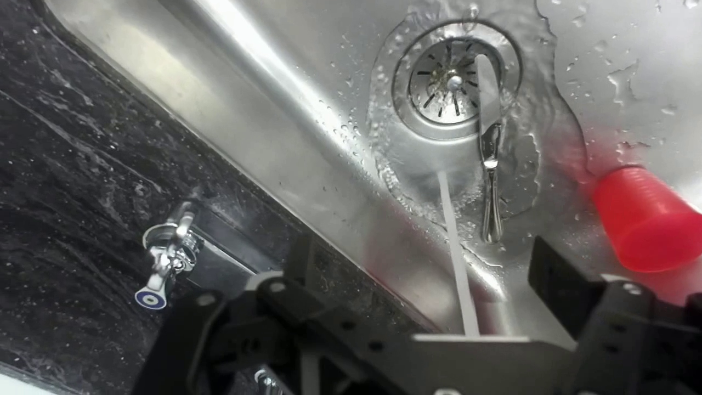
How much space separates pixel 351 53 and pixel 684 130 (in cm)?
31.7

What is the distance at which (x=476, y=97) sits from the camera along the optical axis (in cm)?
37.2

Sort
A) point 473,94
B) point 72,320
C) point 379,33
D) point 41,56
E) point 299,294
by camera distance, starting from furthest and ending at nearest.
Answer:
point 473,94 → point 379,33 → point 72,320 → point 41,56 → point 299,294

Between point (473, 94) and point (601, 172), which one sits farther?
point (601, 172)

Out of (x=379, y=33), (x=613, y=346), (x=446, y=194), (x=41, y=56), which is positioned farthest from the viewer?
(x=446, y=194)

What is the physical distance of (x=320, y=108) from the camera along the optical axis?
0.371 metres

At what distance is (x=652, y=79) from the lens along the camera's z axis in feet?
1.144

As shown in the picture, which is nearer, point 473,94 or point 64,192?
point 64,192

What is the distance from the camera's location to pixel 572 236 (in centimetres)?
46.7

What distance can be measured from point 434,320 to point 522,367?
0.313m

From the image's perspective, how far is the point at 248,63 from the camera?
12.94 inches

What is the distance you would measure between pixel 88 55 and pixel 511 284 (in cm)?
48.4

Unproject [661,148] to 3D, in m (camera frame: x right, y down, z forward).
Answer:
(0.300, -0.049, 0.389)

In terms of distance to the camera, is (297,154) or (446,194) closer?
(297,154)

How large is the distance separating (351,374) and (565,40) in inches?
13.81

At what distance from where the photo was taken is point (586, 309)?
127 millimetres

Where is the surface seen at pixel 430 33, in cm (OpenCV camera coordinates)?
(6.7, -14.0, 33.9)

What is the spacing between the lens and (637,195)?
0.379 meters

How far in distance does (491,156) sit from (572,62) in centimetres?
10.8

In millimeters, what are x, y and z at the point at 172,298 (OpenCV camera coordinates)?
(-135, 75, 304)

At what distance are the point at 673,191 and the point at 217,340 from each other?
0.441 meters

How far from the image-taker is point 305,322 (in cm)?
9.3

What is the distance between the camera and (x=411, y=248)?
43.5 centimetres
